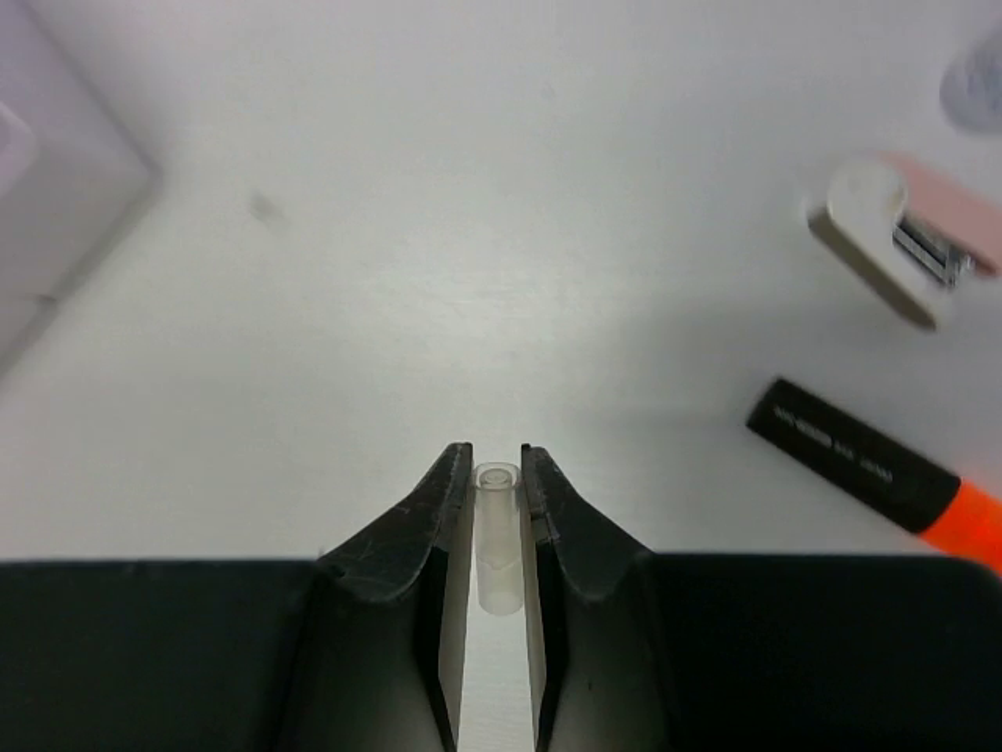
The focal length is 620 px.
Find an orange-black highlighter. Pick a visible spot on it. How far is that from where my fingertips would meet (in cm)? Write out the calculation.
Where the fingertips would meet: at (495, 460), depth ≈ 14.9 cm
Orange-black highlighter: at (869, 470), depth ≈ 22.7 cm
Ahead = object depth − fingertip depth = 22.7 − 14.9 = 7.8 cm
Right of the fingertips ≈ 13.9 cm
Down from the fingertips ≈ 1.5 cm
Distance = √(ahead² + right² + down²) = √(7.8² + 13.9² + 1.5²) = 16.0 cm
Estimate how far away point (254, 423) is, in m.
0.300
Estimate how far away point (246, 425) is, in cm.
30.1
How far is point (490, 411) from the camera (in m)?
0.272
